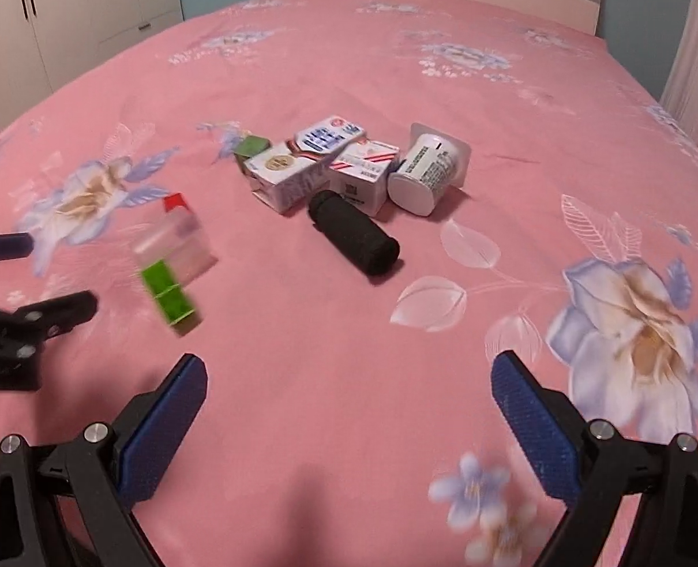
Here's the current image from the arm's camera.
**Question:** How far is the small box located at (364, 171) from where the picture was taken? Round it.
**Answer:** approximately 29 cm

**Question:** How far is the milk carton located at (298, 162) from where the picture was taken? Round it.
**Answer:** approximately 30 cm

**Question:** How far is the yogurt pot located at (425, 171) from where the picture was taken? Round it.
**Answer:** approximately 28 cm

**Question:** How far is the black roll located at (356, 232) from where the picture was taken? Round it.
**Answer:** approximately 27 cm

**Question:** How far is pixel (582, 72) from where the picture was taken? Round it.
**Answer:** approximately 69 cm

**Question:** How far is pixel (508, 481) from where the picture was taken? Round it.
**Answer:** approximately 17 cm

